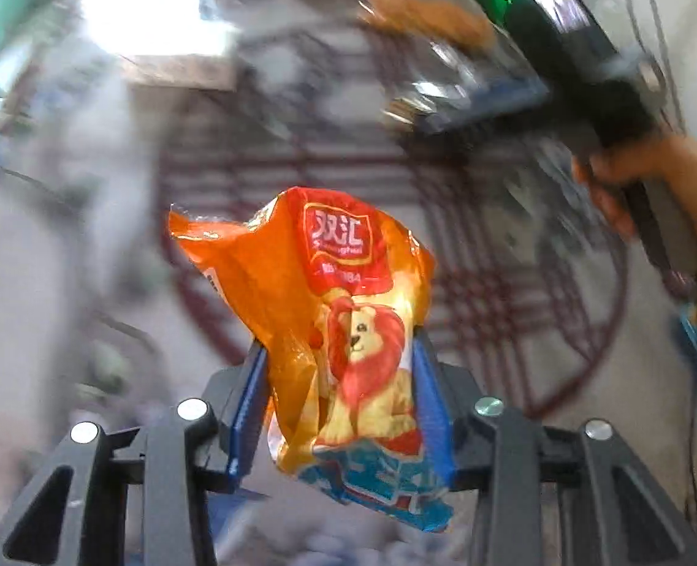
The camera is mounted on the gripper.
Which is closer to where the photo was taken from, point x=239, y=206 or point x=387, y=410? Answer in a sentence.
=> Out of point x=239, y=206 and point x=387, y=410, closest to the camera is point x=387, y=410.
Which one is less deep in the scene, point x=541, y=324 or point x=357, y=392? Answer in a sentence.
=> In the comparison between point x=541, y=324 and point x=357, y=392, the closer to the camera is point x=357, y=392.
Okay, how far behind point x=218, y=130 does point x=268, y=20 sit? Answer in a sentence.
=> From the camera, point x=268, y=20 is more distant than point x=218, y=130 by 6.8 cm.
Can you tell how far point x=646, y=320 is from the camera? Answer in a sentence.
=> The estimated depth of point x=646, y=320 from the camera is 27.9 cm.
